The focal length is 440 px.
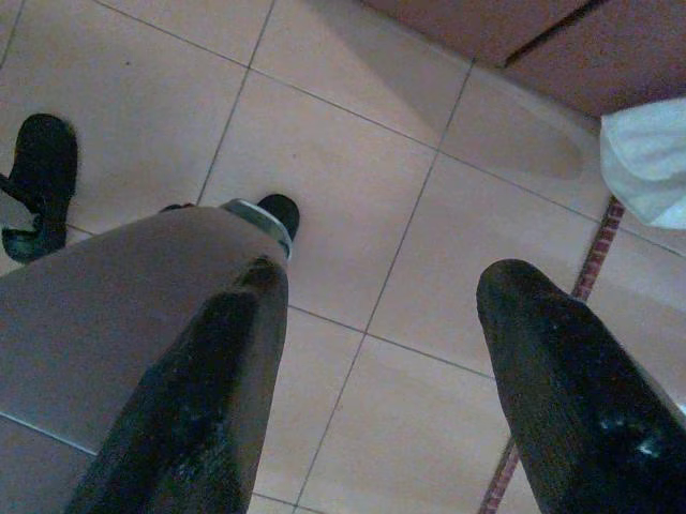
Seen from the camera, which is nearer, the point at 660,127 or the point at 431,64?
the point at 660,127

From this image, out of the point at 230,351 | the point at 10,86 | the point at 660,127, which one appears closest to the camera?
the point at 230,351

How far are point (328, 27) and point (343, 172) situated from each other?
0.201 metres

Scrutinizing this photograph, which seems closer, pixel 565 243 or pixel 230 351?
pixel 230 351

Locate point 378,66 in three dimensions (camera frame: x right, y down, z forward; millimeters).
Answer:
(49, -263, 608)

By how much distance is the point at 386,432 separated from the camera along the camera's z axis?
0.698 m

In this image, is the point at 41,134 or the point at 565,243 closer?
the point at 41,134

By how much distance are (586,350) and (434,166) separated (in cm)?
60.4

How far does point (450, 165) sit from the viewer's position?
0.646 m

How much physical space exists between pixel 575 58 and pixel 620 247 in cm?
34.3

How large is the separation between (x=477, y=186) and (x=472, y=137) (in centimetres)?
7.4

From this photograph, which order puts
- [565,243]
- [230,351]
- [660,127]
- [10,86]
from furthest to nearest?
[565,243] > [10,86] > [660,127] > [230,351]

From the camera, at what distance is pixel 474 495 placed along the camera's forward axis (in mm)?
729

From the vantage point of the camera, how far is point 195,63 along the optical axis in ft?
1.916

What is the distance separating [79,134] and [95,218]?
11.6 centimetres

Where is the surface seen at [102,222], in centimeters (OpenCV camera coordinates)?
(-33.9, -4.2, 60.0)

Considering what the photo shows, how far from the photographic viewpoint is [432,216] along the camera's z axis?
0.657 meters

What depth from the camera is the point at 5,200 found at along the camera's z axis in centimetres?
53.0

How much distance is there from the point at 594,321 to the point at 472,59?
64.2 cm

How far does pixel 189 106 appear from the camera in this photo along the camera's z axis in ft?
1.938

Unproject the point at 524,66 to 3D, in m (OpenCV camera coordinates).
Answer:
(0.246, -0.253, 0.584)

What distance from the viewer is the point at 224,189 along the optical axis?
2.024 ft

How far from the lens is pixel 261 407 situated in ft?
0.253
